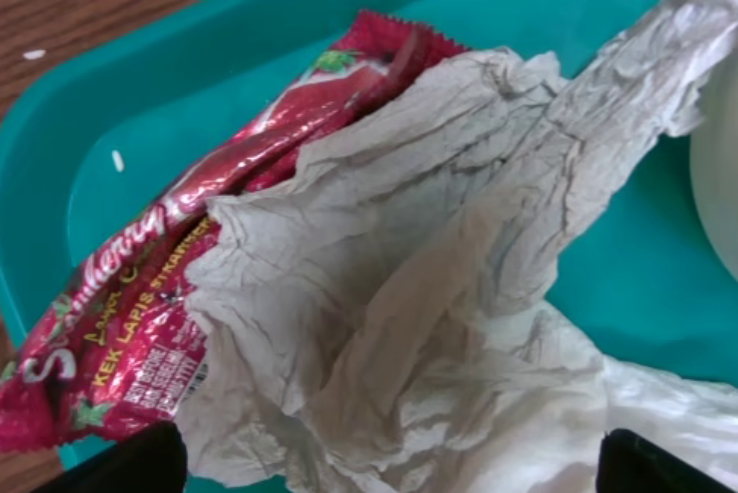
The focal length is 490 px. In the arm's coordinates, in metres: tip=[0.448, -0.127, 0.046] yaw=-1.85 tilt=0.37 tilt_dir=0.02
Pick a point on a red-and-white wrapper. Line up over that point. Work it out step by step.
Red-and-white wrapper: at (137, 288)
Spot straight below the gripper: (397, 420)
Gap right in the picture ≈ -0.065 m
Gap up in the picture ≈ 0.027 m
Picture right, in the arm's axes = (cos(yaw), sin(yaw)) = (cos(-1.85), sin(-1.85)) = (-0.276, -0.961)
Picture up, in the arm's axes = (-sin(yaw), cos(yaw)) = (0.961, -0.276)
Move = gap right × picture right + gap up × picture up = -0.065 × (-0.276, -0.961) + 0.027 × (0.961, -0.276) = (0.044, 0.055) m
Target = tip + move = (0.448, -0.127) + (0.044, 0.055) = (0.492, -0.072) m
Length of the move = √(0.044² + 0.055²) = 0.070 m
Lined up to begin with (within 0.02 m)? 0.070 ≥ 0.02, so no
